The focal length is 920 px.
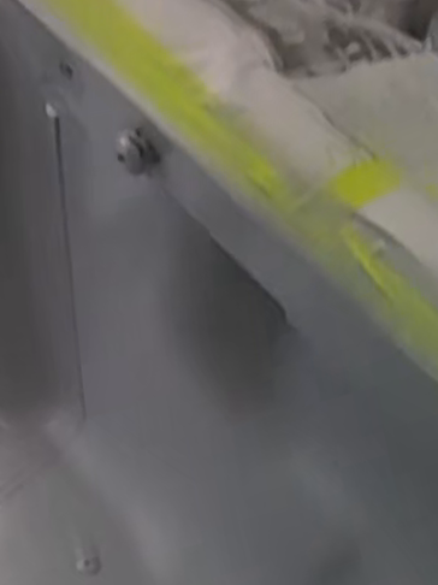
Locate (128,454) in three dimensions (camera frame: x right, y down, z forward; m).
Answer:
(-0.078, 0.140, 0.785)

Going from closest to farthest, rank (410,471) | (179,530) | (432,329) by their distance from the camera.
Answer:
(432,329)
(410,471)
(179,530)

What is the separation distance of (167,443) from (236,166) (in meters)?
0.430

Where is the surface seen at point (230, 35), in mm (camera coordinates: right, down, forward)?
(5, -116, 430)

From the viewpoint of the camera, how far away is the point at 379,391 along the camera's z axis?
16.84 inches

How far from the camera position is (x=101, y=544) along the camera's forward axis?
774 millimetres

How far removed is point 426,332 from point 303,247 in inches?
2.42

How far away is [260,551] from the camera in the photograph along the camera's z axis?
0.736 metres

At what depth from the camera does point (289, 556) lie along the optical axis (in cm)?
72.4

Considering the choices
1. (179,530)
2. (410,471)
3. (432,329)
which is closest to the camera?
(432,329)

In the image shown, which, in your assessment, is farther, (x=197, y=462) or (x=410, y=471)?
(x=197, y=462)

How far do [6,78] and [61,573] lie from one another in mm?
437

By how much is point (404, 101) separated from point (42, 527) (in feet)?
1.622

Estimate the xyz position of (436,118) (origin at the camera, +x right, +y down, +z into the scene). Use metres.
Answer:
(0.109, -0.087, 0.477)

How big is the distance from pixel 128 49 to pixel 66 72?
0.036 metres

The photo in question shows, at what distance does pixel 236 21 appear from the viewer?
0.440 m

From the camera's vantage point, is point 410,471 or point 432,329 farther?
point 410,471

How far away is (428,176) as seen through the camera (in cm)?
45.8

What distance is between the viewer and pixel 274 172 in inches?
15.20

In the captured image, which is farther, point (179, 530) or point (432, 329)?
point (179, 530)

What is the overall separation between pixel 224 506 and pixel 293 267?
1.353ft

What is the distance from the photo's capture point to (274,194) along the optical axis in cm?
38.4

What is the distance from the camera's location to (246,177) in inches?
15.26
